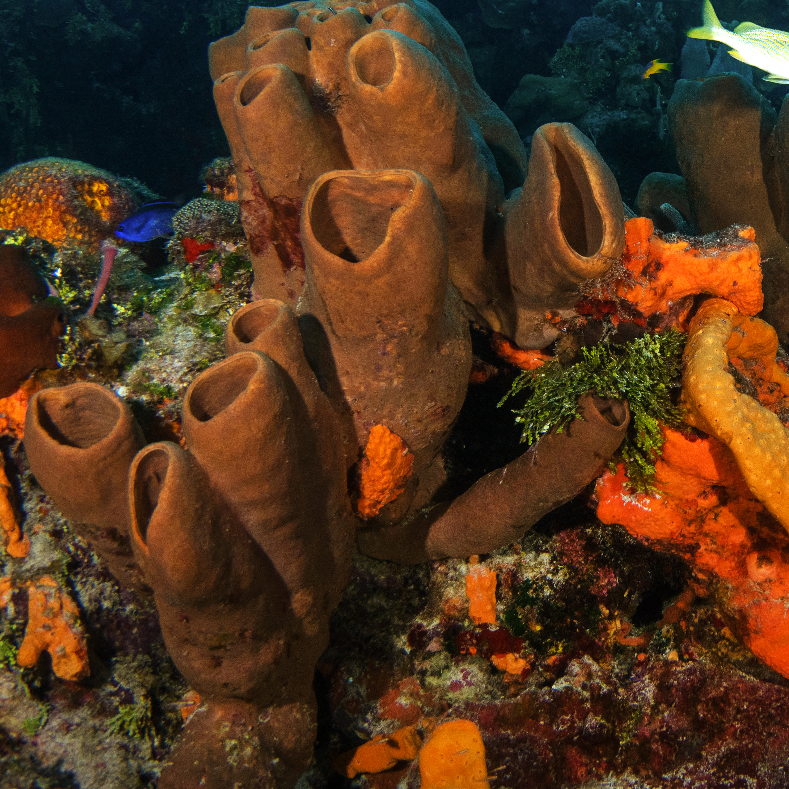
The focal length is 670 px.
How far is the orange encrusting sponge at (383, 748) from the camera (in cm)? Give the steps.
Endpoints: (344, 771), (422, 740)
Actual span ≈ 33.2 cm
Span in the image = √((422 − 344)² + (771 − 740)²) = 84 px
Depth = focal length × actual span / span in the image = 670 × 33.2 / 84 = 264.8 cm
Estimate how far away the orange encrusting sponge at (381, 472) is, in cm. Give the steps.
Endpoints: (396, 434), (365, 520)
Actual span ≈ 34.6 cm
Span in the image = √((396 − 365)² + (520 − 434)²) = 91 px
Depth = focal length × actual span / span in the image = 670 × 34.6 / 91 = 254.7 cm
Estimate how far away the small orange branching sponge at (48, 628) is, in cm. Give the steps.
Endpoints: (56, 581), (56, 675)
Actual span ≈ 33.6 cm
Span in the image = 675 − 581 = 94 px
Depth = focal length × actual span / span in the image = 670 × 33.6 / 94 = 239.5 cm
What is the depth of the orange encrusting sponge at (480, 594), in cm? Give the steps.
Endpoints: (481, 564), (480, 623)
Actual span ≈ 25.1 cm
Span in the image = √((481 − 480)² + (623 − 564)²) = 59 px
Depth = focal length × actual span / span in the image = 670 × 25.1 / 59 = 285.0 cm
